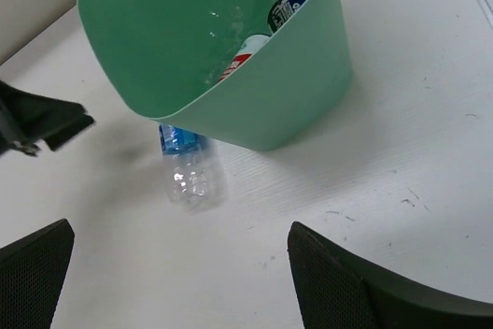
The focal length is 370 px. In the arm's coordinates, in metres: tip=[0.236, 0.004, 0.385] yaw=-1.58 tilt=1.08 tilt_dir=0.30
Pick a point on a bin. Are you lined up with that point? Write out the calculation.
Bin: pixel (292, 96)
Going straight down, the gripper lands at: (333, 226)
Error right in the picture ≈ -0.012 m
Error up in the picture ≈ 0.131 m
Picture right, in the arm's axes = (cos(yaw), sin(yaw)) = (cos(-1.58), sin(-1.58)) = (-0.009, -1.000)
Picture up, in the arm's axes = (-sin(yaw), cos(yaw)) = (1.000, -0.009)
Move = error right × picture right + error up × picture up = -0.012 × (-0.009, -1.000) + 0.131 × (1.000, -0.009) = (0.131, 0.011) m
New position = tip + move = (0.236, 0.004) + (0.131, 0.011) = (0.367, 0.015) m
Distance to move = √(0.131² + 0.011²) = 0.131 m
Lined up (within 0.02 m)? 0.131 ≥ 0.02, so no
